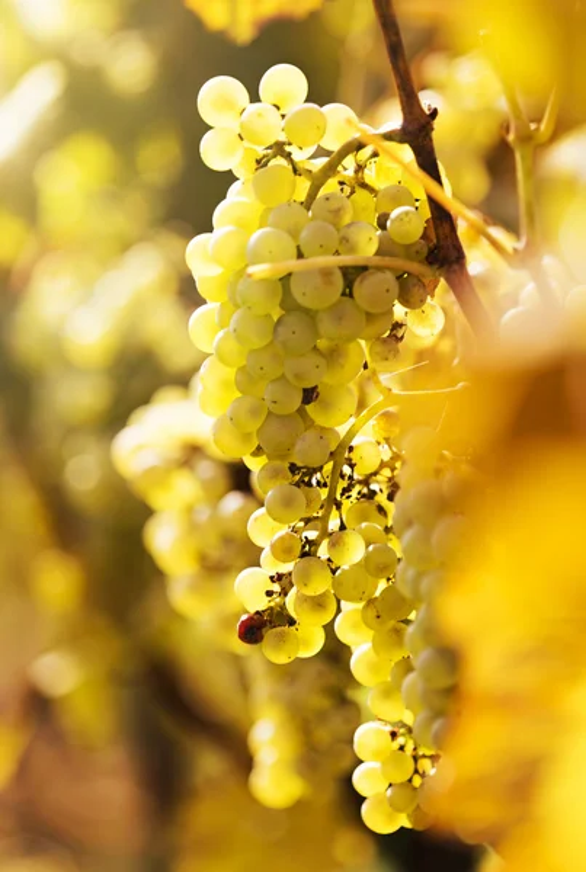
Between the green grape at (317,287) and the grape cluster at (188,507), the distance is 277 millimetres.
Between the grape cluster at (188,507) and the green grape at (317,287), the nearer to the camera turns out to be the green grape.
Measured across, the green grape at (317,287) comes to 14 millimetres.
